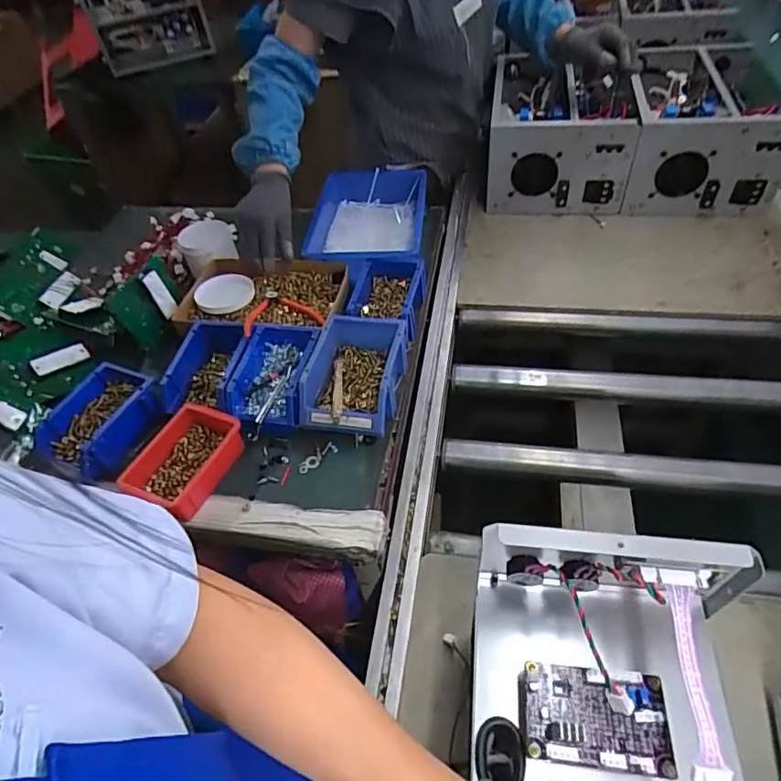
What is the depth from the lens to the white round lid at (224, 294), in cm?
90.5
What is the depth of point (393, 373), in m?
0.73
